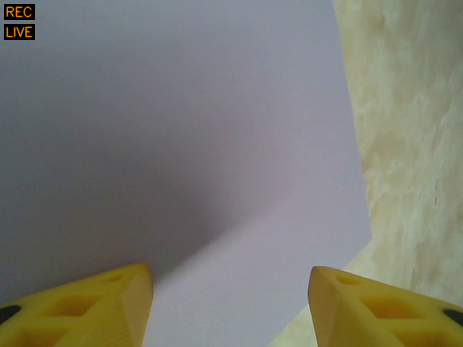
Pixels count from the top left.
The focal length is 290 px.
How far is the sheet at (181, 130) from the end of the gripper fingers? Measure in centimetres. 5.2cm.
